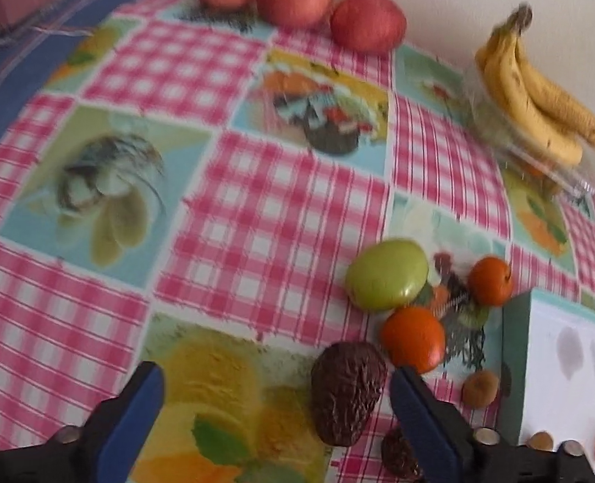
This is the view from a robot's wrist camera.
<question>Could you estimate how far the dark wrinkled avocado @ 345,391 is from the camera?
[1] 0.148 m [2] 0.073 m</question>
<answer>1</answer>
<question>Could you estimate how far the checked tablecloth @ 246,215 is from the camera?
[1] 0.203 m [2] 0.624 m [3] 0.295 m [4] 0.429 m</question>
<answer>1</answer>
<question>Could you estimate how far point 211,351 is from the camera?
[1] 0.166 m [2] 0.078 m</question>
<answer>1</answer>
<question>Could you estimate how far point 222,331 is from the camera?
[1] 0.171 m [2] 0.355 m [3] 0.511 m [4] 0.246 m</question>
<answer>1</answer>
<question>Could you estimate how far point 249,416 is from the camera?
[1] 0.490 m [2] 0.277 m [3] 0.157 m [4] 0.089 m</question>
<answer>3</answer>
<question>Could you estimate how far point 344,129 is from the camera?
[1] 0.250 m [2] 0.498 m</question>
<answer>1</answer>
